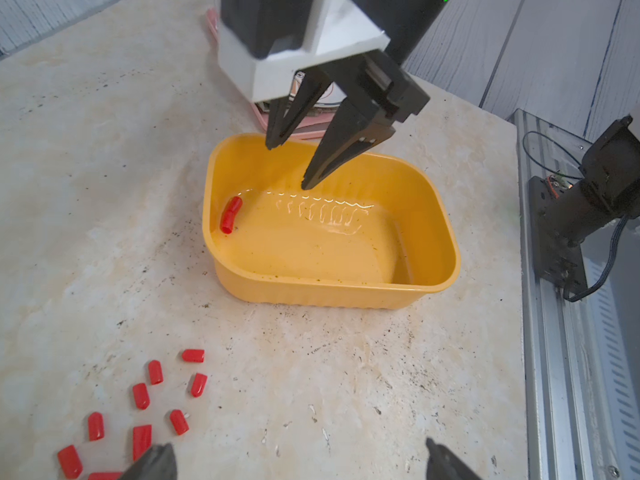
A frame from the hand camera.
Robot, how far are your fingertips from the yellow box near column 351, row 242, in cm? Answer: Looks like 28.0 centimetres.
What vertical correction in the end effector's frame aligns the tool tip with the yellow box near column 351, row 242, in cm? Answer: The gripper should go 3.4 centimetres down.
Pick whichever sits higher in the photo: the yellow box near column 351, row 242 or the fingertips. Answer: The yellow box near column 351, row 242 is higher in the photo.
